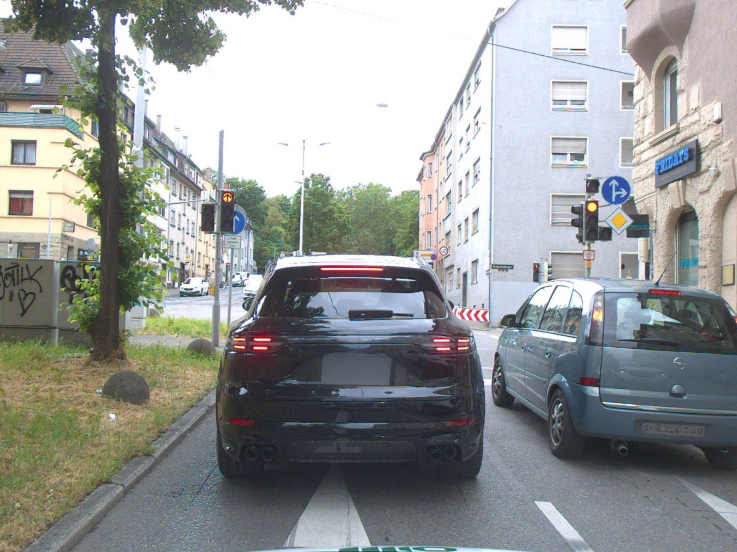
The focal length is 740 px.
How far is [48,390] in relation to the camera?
25.7ft

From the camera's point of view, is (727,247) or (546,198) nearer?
(727,247)

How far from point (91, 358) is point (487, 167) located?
31008 mm

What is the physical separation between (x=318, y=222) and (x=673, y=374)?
2232 inches

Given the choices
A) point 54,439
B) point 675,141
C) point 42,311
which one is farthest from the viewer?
point 675,141

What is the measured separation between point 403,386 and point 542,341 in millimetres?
3225

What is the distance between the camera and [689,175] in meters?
15.3

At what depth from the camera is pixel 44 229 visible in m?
45.9

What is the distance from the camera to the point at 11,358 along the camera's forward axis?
31.5ft

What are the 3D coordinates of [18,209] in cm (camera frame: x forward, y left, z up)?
(4642, 2199, 399)

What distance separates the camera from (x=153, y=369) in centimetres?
994

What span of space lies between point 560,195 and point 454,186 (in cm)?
1469

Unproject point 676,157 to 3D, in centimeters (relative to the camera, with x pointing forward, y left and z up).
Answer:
(1560, -643, 237)

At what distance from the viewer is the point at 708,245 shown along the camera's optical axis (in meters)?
14.5

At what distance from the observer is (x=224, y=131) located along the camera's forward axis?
1581cm

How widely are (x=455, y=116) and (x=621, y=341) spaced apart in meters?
46.1

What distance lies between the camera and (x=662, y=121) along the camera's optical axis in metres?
17.0

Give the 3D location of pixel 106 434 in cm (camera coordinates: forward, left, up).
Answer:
(630, 223, -129)

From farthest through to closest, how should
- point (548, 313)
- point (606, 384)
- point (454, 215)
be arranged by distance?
point (454, 215), point (548, 313), point (606, 384)

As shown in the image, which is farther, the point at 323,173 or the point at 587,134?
the point at 323,173

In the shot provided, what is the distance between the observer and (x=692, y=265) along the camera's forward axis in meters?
15.9

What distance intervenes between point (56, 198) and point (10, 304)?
36.7 m

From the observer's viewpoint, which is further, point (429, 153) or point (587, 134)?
point (429, 153)
